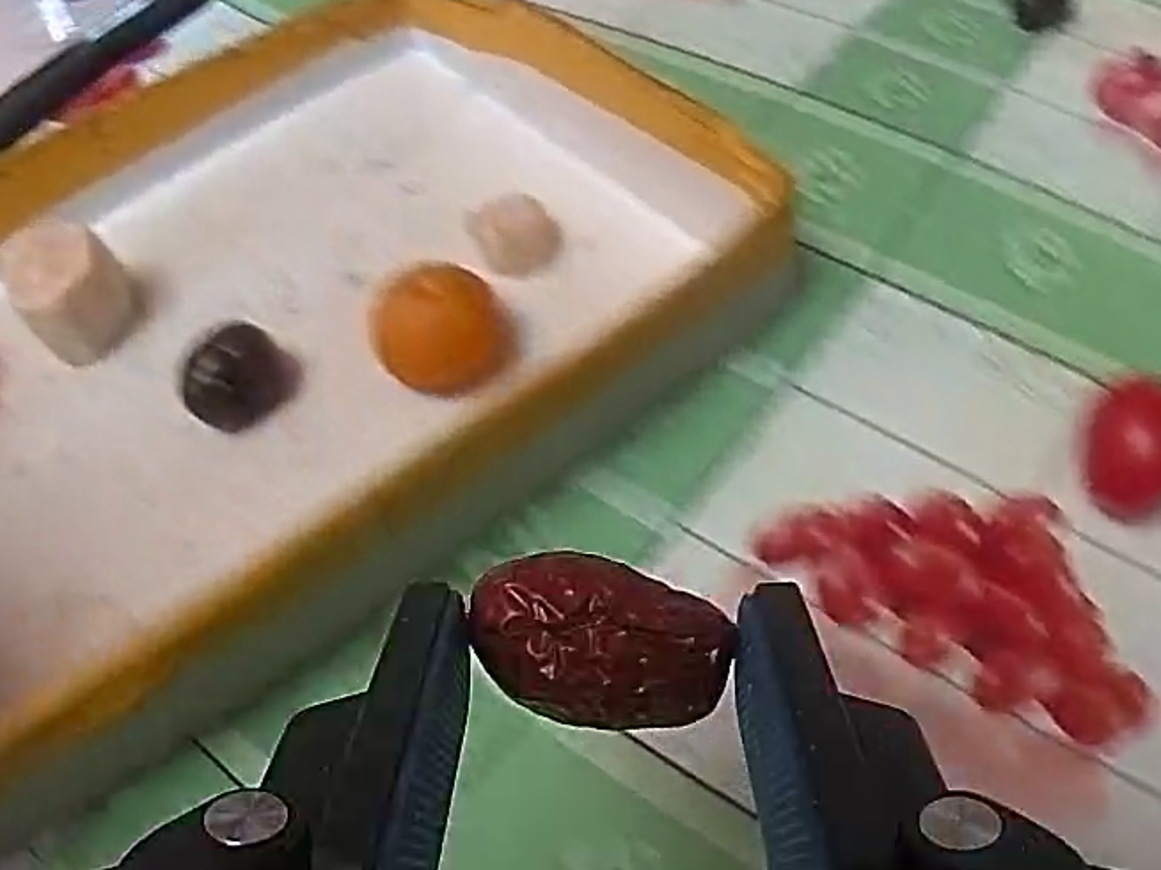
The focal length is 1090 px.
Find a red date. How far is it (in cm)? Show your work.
Location: (592, 638)
Endpoints: (575, 726), (619, 561)
Size in the image = √((619 − 575)² + (726 − 561)²) = 171 px
Real size ≈ 1.9 cm
Depth = focal length × real size / size in the image = 1090 × 1.9 / 171 = 12.1 cm
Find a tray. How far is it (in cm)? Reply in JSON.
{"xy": [741, 229], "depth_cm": 24.3}
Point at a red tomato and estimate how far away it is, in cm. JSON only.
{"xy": [1138, 441], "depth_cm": 21.8}
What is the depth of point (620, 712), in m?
0.115
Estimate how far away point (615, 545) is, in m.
0.240
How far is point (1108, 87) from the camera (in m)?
0.339
